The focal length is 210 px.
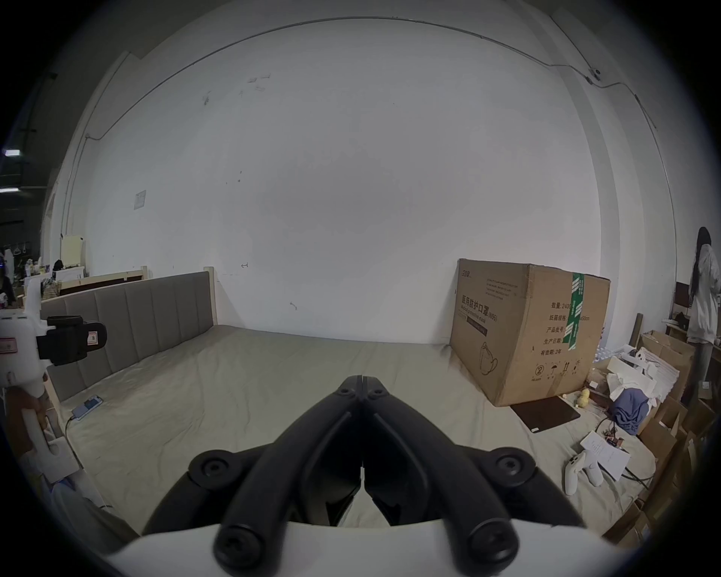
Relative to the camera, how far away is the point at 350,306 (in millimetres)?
1185

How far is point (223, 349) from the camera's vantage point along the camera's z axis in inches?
35.12

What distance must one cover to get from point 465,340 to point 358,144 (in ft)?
3.937

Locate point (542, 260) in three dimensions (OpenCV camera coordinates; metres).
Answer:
(1.183, -0.186, 1.056)

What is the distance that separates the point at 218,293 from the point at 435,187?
149.4 centimetres

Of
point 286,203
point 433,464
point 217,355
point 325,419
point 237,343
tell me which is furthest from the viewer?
point 286,203

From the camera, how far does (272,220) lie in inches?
44.84

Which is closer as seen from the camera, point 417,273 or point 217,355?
point 217,355

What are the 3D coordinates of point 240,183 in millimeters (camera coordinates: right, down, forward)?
(-759, -671, 1113)

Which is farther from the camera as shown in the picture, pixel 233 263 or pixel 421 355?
pixel 233 263

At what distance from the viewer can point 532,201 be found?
1.001 m

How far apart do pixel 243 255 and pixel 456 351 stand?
4.462 feet

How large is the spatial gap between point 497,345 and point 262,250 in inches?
49.83

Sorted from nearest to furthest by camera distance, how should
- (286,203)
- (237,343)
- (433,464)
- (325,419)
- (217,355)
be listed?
(433,464)
(325,419)
(217,355)
(237,343)
(286,203)

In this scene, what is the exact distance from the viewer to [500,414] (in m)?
0.529

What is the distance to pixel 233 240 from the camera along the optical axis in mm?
1170

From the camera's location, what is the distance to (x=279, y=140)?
3.474 feet

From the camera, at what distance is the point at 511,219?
40.93 inches

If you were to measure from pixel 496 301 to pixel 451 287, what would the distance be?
0.440 m

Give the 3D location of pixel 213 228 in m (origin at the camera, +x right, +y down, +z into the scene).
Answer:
(-0.974, -0.403, 1.165)

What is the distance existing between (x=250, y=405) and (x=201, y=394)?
0.196m

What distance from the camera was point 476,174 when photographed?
3.337 ft
